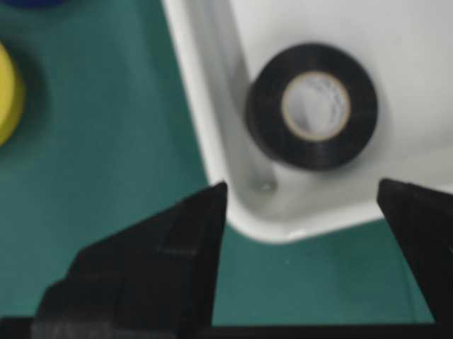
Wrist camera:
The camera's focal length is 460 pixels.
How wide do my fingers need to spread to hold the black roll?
The black roll has a width of 7.2 cm.
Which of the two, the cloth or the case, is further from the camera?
Seen from the camera, of the cloth and the case the further one is the cloth.
